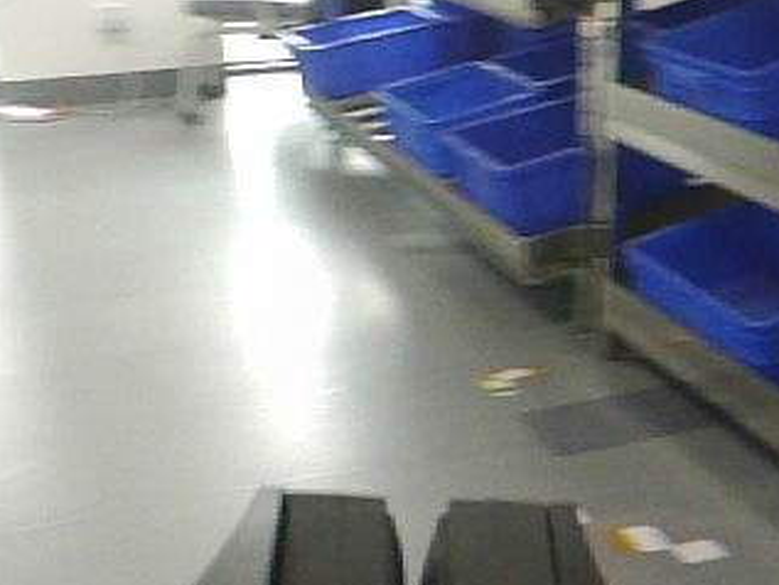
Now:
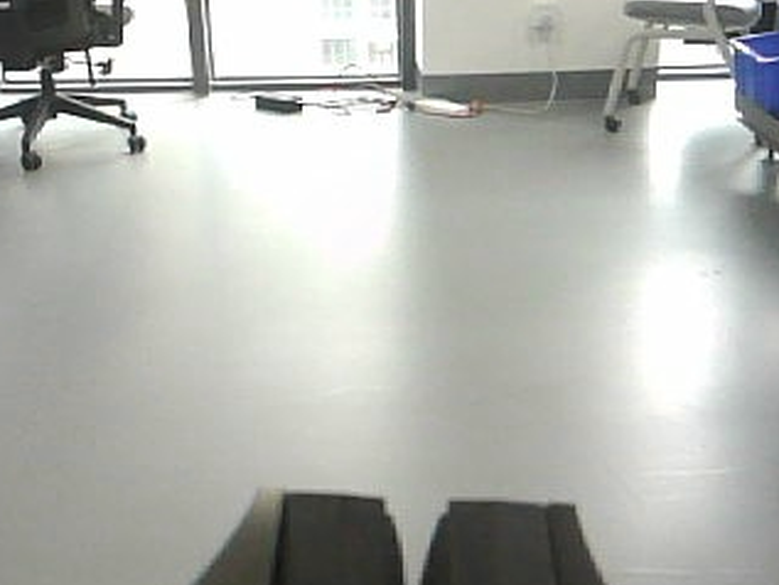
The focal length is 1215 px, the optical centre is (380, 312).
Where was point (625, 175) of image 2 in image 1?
[208, 164]
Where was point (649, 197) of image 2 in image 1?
[233, 181]
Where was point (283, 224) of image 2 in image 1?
out of view
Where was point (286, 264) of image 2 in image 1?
out of view
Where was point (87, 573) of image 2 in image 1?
out of view
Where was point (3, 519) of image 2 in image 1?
out of view
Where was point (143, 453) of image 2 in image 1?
out of view
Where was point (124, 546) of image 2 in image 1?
out of view
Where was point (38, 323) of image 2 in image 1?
out of view
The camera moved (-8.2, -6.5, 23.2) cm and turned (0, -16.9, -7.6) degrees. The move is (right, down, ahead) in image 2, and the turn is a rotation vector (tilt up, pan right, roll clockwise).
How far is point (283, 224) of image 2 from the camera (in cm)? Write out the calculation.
In image 1: out of view, so can't triangulate
Depth by eye ≈ 330.1 cm
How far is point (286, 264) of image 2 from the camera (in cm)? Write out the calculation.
In image 1: out of view, so can't triangulate
Depth by eye ≈ 301.5 cm
